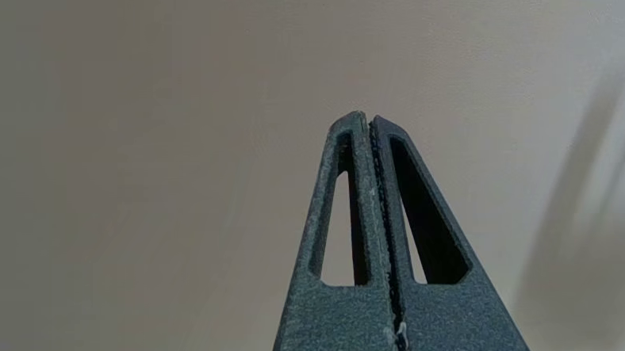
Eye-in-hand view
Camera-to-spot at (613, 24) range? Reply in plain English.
The spot at (613, 24) has a depth from the camera of 39.1cm.
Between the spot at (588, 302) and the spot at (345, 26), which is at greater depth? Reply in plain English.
Of the pair the spot at (588, 302) and the spot at (345, 26), the one farther out is the spot at (588, 302).
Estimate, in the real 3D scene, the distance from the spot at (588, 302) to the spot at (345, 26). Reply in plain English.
Measured in 3D, the distance from the spot at (588, 302) to the spot at (345, 26) is 51.1cm.
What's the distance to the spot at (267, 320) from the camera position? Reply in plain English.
In this image, the depth of the spot at (267, 320) is roughly 67.2cm.
